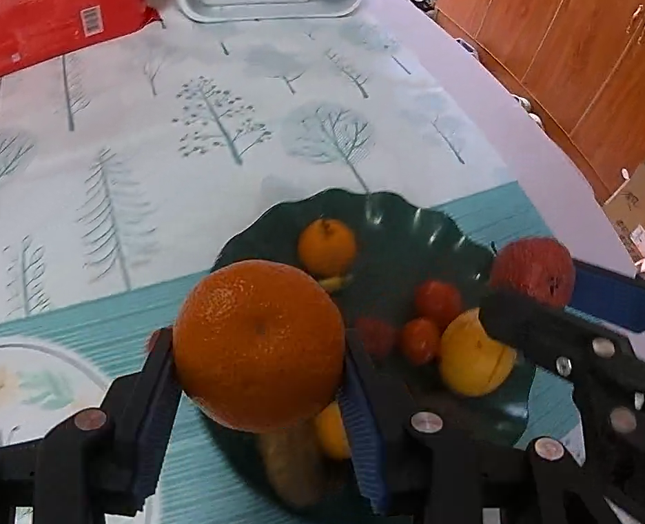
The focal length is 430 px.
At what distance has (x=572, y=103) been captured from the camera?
1.515 m

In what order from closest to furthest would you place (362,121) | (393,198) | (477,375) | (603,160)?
(477,375) → (393,198) → (362,121) → (603,160)

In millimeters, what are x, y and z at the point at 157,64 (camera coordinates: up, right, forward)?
(215, -174, 399)

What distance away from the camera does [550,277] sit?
13.1cm

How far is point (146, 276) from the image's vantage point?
0.285 m

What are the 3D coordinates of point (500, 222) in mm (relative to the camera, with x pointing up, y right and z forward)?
(34, 170, 375)

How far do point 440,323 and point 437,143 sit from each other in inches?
8.16

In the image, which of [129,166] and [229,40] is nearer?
[129,166]

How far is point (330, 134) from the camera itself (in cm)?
38.6

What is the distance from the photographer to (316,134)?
382 millimetres

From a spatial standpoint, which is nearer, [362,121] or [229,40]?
[362,121]

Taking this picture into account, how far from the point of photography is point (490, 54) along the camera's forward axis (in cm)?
179.7

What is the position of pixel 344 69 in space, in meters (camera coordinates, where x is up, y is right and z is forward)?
(0.214, 0.031, 0.443)

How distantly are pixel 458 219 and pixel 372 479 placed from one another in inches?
12.54

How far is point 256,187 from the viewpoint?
340 mm

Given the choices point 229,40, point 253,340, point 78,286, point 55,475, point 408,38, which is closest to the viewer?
point 55,475

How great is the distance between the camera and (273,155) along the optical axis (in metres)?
0.361

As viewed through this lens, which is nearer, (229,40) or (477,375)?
(477,375)

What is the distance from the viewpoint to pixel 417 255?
1.057 feet

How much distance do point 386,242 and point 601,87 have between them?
65.36 inches

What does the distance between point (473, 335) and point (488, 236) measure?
5.51 inches

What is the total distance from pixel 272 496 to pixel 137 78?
1.316 ft

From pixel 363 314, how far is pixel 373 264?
0.041 metres
